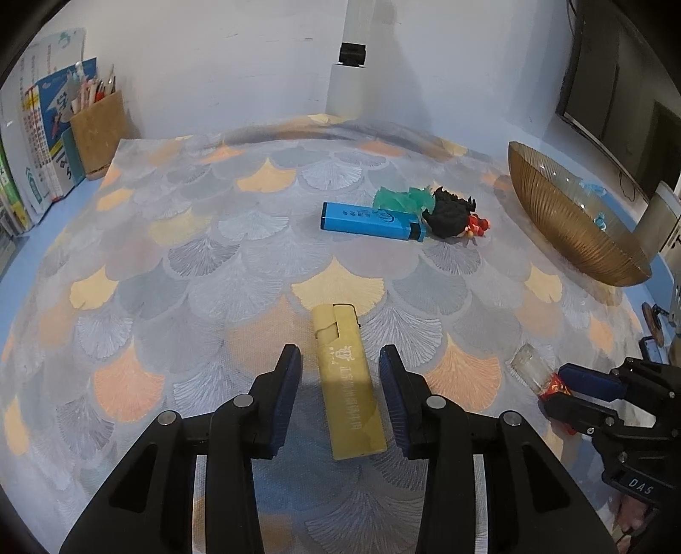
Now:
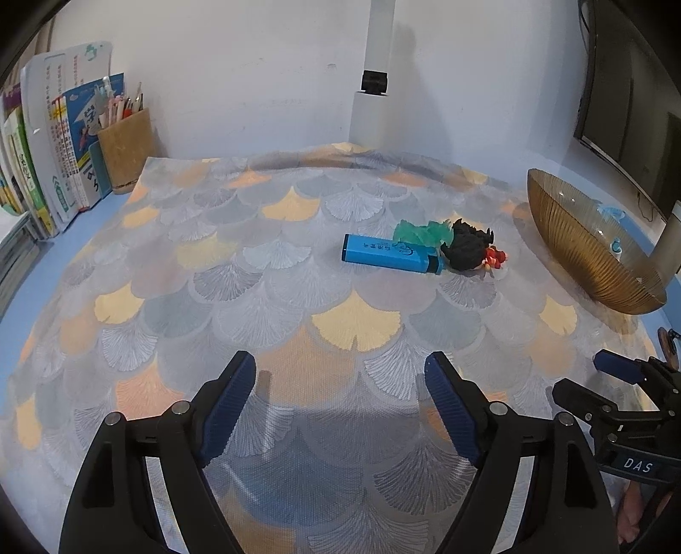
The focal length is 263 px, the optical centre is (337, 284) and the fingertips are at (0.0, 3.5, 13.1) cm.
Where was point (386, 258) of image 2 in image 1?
[367, 226]
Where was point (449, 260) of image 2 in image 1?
[431, 227]
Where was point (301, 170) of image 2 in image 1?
[276, 142]
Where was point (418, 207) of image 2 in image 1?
[397, 175]
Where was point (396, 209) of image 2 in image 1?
[375, 177]
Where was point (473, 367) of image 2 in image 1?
[461, 333]
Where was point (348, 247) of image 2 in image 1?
[327, 214]
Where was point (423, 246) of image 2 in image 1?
[404, 213]
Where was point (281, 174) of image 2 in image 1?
[256, 147]
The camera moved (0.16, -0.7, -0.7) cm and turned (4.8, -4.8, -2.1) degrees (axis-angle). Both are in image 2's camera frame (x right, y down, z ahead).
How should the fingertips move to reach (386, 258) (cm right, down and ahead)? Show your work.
In image 1: (367, 226)
Lens distortion: small
Corrected for the turn = (367, 226) rotated by (-4.8, 4.8, 2.1) degrees = (391, 250)
Disparity in y = 250 − 258 = -8 px, too small to triangulate
Estimated depth ≈ 19.8 cm
Right of the camera = (x − centre x) × depth / focal length = (386 − 337) × 19.8 / 263 = 3.7 cm
Down from the camera = (y − centre y) × depth / focal length = (258 − 284) × 19.8 / 263 = -2.0 cm
Offset = (right, down, depth) − fingertips = (3.7, -2.0, 19.8) − (0.0, 3.5, 13.1) = (3.7, -5.5, 6.7) cm
If I closed now, would that point be between the fingertips? no
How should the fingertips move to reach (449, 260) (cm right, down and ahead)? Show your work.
In image 1: (431, 227)
Lens distortion: small
Corrected for the turn = (431, 227) rotated by (-4.8, 4.8, 2.1) degrees = (457, 252)
Disparity in x = 457 − 449 = 8 px, too small to triangulate
Estimated depth ≈ 19.7 cm
Right of the camera ≈ 9.0 cm
Down from the camera ≈ -2.0 cm
Offset = (right, down, depth) − fingertips = (9.0, -2.0, 19.7) − (0.0, 3.5, 13.1) = (9.0, -5.5, 6.6) cm
If I closed now, would that point be between the fingertips? no
